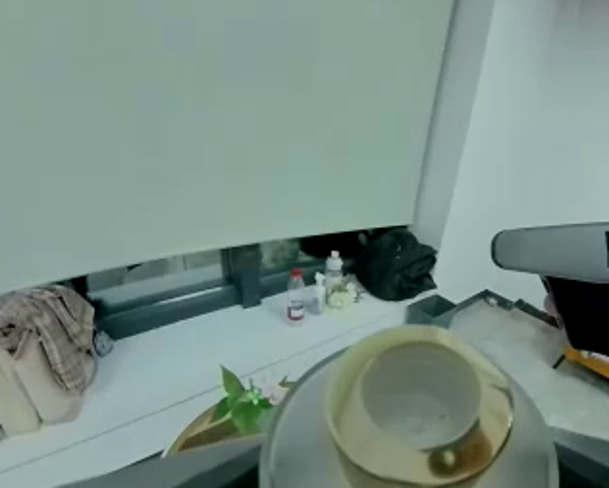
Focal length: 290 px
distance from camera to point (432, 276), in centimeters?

148.5 centimeters

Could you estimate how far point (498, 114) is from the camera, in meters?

1.324 meters

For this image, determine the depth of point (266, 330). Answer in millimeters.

1101 millimeters

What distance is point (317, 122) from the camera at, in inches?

42.7 inches

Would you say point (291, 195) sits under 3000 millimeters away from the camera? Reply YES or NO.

YES

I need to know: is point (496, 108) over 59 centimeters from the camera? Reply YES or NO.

YES

